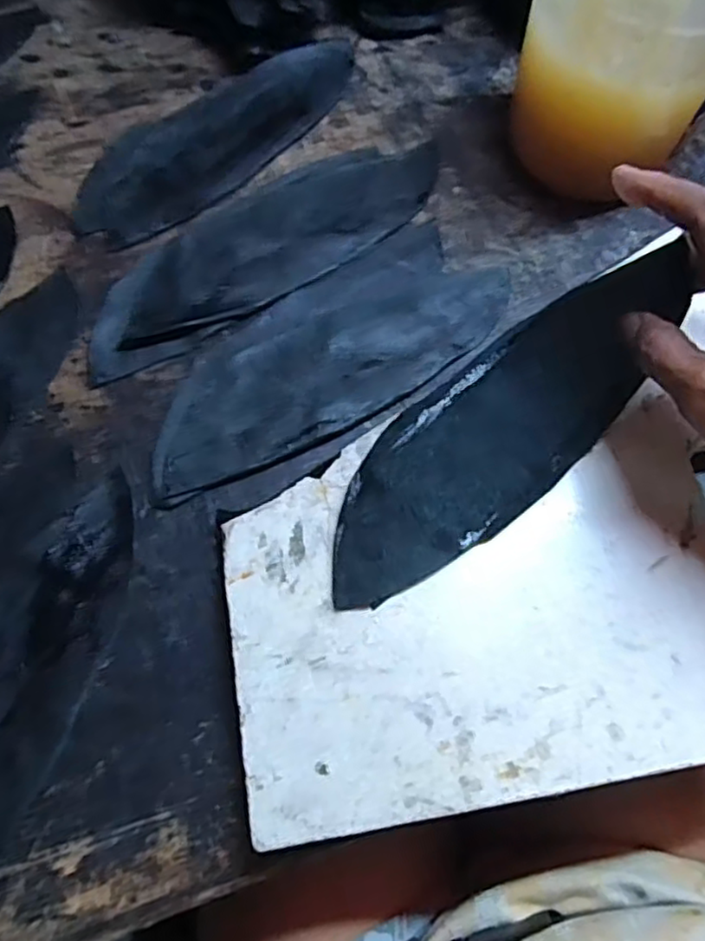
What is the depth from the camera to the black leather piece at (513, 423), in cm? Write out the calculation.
Edge pixels: (332, 564), (694, 284)
Real size across the view ≈ 20.5 cm
Size in the image = sqrt((694 - 332)^2 + (564 - 284)^2) = 458 px
Focal length ≈ 680 px
Depth = focal length * real size / size in the image = 680 * 20.5 / 458 = 30.4 cm
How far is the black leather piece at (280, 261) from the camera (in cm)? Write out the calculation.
Edge pixels: (90, 340), (436, 152)
Real size across the view ≈ 22.6 cm
Size in the image = sqrt((436 - 90)^2 + (340 - 152)^2) = 394 px
Depth = focal length * real size / size in the image = 680 * 22.6 / 394 = 39.0 cm
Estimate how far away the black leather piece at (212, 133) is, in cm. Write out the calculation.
Edge pixels: (73, 218), (349, 79)
Real size across the view ≈ 19.7 cm
Size in the image = sqrt((349 - 73)^2 + (218 - 79)^2) = 309 px
Depth = focal length * real size / size in the image = 680 * 19.7 / 309 = 43.4 cm
